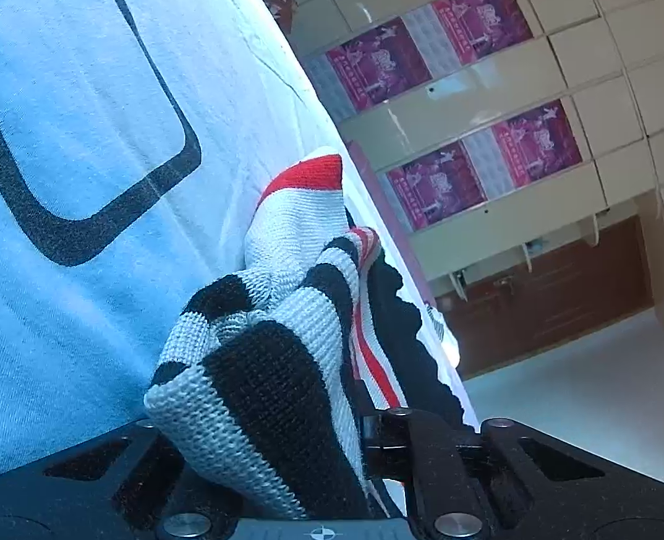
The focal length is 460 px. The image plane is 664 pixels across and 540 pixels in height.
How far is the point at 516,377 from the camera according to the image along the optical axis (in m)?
3.463

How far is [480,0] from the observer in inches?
79.19

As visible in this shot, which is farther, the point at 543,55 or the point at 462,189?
the point at 462,189

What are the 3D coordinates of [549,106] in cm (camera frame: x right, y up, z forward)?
(117.4, 89.2, 220.2)

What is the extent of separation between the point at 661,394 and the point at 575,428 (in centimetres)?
68.3

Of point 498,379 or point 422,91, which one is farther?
point 498,379

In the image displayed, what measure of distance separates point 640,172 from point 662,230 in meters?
0.509

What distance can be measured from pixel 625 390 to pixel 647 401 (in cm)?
21.1

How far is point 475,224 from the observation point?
101.99 inches

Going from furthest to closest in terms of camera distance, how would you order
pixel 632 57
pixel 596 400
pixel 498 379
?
pixel 498 379 > pixel 596 400 > pixel 632 57

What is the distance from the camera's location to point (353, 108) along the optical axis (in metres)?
2.382

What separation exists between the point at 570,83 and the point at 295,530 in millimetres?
2647

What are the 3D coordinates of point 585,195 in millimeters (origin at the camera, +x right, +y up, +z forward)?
(1471, 441, 2389)

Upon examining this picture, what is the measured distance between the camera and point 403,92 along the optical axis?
7.570ft

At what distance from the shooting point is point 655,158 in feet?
7.166

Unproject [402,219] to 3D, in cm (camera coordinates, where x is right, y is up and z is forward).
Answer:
(40.5, 28.8, 263.5)

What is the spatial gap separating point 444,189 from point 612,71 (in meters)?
1.218

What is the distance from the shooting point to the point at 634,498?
5.9 cm

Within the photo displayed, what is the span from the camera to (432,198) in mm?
2557

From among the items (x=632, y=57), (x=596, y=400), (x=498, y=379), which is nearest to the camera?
(x=632, y=57)

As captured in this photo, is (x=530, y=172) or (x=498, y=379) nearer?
(x=530, y=172)

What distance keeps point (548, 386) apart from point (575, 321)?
561mm

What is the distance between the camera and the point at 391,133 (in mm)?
2421
